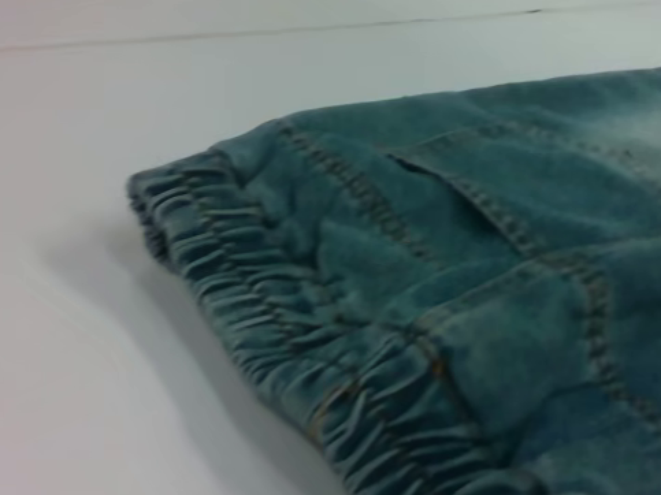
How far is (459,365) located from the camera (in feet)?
0.856

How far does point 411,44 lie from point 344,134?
0.180 meters

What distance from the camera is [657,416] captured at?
10.64 inches

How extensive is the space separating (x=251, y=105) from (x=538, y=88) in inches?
7.04

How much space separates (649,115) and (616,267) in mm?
227

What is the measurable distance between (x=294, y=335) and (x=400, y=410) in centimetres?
5.1

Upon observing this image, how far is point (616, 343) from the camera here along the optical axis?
29.2cm

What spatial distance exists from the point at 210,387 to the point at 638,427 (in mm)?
139

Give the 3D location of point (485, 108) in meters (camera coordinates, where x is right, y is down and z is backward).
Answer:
(0.087, -0.078, -0.471)

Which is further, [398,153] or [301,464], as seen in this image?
[398,153]

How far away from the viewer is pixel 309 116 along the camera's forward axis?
1.370 feet

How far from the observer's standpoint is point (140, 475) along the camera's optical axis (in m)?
0.245

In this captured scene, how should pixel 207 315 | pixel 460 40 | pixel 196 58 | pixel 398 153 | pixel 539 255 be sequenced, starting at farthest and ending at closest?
1. pixel 460 40
2. pixel 196 58
3. pixel 398 153
4. pixel 539 255
5. pixel 207 315

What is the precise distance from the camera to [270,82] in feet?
1.573

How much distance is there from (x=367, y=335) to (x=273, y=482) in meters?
0.057

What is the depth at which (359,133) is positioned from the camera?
41.6cm

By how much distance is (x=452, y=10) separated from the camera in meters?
0.637

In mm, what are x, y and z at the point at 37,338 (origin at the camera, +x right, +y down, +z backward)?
(-98, 31, -286)

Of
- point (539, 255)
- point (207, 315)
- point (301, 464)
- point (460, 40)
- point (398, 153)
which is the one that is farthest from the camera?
point (460, 40)

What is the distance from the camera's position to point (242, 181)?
0.342m

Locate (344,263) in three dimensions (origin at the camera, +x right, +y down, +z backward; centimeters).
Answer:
(0.5, 0.6, -31.9)

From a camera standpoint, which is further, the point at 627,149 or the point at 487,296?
the point at 627,149

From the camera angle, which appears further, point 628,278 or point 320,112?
point 320,112
